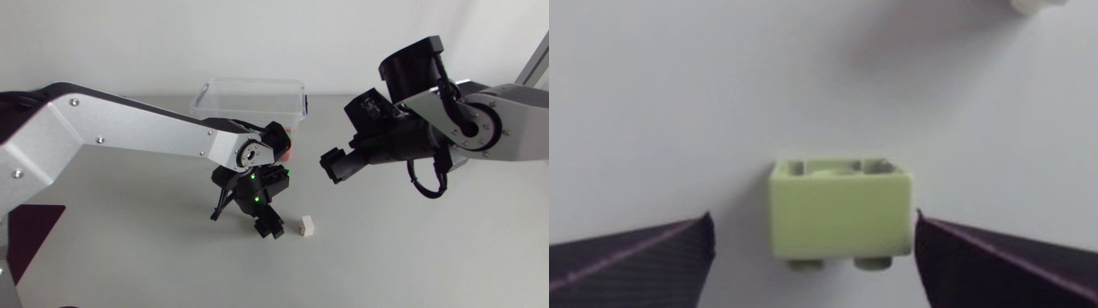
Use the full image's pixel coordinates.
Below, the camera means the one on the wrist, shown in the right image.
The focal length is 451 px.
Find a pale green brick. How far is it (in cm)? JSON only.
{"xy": [842, 207], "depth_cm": 9.6}
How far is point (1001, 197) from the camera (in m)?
0.13
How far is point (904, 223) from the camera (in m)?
0.10
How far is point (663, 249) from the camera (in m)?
0.08
